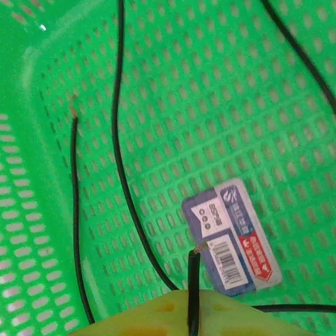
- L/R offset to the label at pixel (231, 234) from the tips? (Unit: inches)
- 0.7 inches right or so.
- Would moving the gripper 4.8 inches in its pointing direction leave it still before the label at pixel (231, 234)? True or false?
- False.
